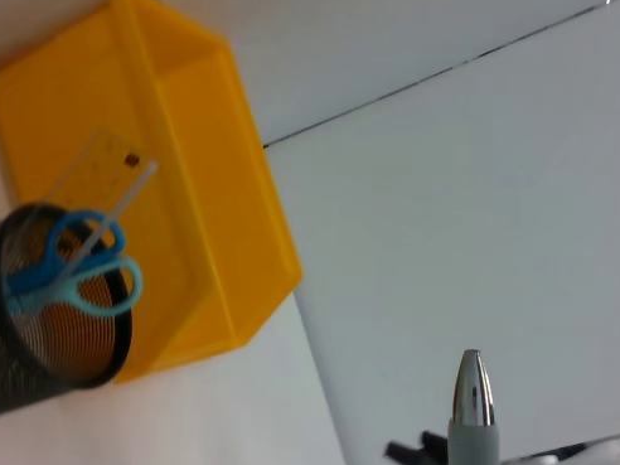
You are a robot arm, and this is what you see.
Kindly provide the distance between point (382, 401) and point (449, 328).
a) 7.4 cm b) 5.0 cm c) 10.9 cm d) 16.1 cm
c
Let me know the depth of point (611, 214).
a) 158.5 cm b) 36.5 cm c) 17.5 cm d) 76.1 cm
d
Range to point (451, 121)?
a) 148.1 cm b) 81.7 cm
b
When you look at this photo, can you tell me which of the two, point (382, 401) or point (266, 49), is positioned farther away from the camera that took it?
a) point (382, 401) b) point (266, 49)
a
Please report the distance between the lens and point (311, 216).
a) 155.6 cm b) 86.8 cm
b
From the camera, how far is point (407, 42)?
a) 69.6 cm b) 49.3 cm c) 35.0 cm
a
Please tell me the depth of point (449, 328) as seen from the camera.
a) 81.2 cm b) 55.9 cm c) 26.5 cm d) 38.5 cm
a
